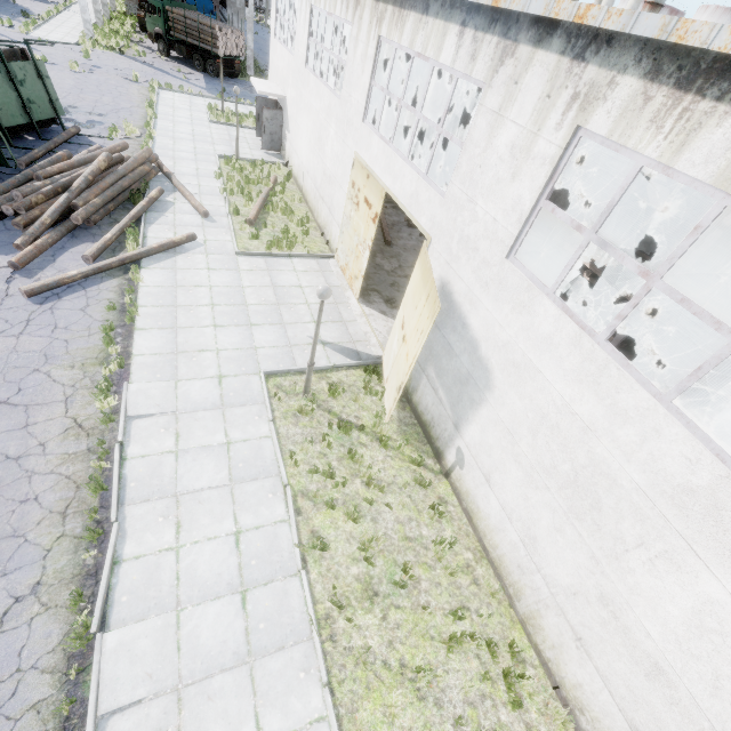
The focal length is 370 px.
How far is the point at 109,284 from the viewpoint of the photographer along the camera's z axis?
10844 millimetres

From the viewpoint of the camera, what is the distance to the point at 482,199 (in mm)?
6941

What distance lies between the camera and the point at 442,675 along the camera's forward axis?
612 cm

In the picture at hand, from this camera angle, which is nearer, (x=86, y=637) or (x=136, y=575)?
(x=86, y=637)

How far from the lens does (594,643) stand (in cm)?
555

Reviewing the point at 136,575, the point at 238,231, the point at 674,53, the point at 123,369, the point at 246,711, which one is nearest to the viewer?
the point at 674,53

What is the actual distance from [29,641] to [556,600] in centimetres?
812

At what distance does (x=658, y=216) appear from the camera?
18.3 meters

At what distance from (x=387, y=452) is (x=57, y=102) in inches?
867

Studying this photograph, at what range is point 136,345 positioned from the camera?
9.50 metres

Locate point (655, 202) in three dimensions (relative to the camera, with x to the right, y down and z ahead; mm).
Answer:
(14581, -8197, 18406)

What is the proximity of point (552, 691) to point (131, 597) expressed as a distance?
23.8 feet

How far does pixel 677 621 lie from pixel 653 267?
18.4 metres

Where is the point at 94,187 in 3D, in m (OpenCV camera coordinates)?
(-9.60, -6.29, 12.94)

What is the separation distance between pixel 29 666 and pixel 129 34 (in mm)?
50597

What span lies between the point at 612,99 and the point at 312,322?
29.0 ft

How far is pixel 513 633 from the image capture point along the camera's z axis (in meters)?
6.81

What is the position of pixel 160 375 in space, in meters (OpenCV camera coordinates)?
(-5.07, 0.24, 9.03)

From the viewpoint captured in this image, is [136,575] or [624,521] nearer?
[624,521]

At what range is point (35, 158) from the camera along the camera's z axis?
47.0ft

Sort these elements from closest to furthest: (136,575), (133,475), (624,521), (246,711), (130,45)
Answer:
(624,521) → (246,711) → (136,575) → (133,475) → (130,45)

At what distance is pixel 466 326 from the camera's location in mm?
7676

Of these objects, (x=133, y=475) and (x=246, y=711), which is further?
(x=133, y=475)
